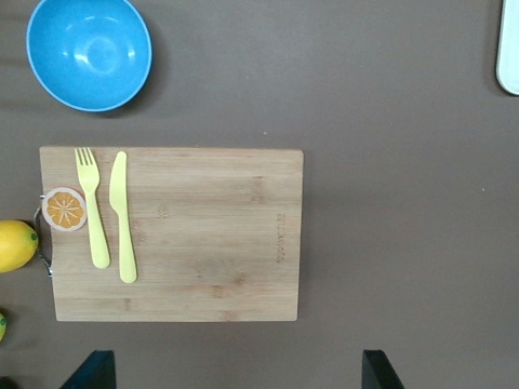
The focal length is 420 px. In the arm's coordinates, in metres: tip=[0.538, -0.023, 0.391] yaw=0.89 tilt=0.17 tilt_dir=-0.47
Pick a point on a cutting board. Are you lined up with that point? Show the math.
Cutting board: pixel (215, 212)
Going straight down, the gripper lands at: (247, 175)
Error right in the picture ≈ -0.042 m
Error up in the picture ≈ -0.048 m
Picture right, in the arm's axes = (cos(yaw), sin(yaw)) = (cos(0.89), sin(0.89)) = (0.629, 0.777)
Picture up, in the arm's axes = (-sin(yaw), cos(yaw)) = (-0.777, 0.629)
Move = error right · picture right + error up · picture up = -0.042 · (0.629, 0.777) + (-0.048) · (-0.777, 0.629) = (0.011, -0.063) m
Target = tip + move = (0.538, -0.023) + (0.011, -0.063) = (0.549, -0.086) m
Length of the move = √(0.011² + (-0.063)²) = 0.064 m
Lined up (within 0.02 m)? 0.064 ≥ 0.02, so no
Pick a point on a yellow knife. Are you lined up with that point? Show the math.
Yellow knife: pixel (117, 185)
Going straight down, the gripper lands at: (247, 175)
Error right in the picture ≈ -0.165 m
Error up in the picture ≈ -0.008 m
Picture right, in the arm's axes = (cos(yaw), sin(yaw)) = (cos(0.89), sin(0.89)) = (0.629, 0.777)
Picture up, in the arm's axes = (-sin(yaw), cos(yaw)) = (-0.777, 0.629)
Move = error right · picture right + error up · picture up = -0.165 · (0.629, 0.777) + (-0.008) · (-0.777, 0.629) = (-0.098, -0.133) m
Target = tip + move = (0.538, -0.023) + (-0.098, -0.133) = (0.440, -0.156) m
Length of the move = √((-0.098)² + (-0.133)²) = 0.165 m
Lined up (within 0.02 m)? 0.165 ≥ 0.02, so no
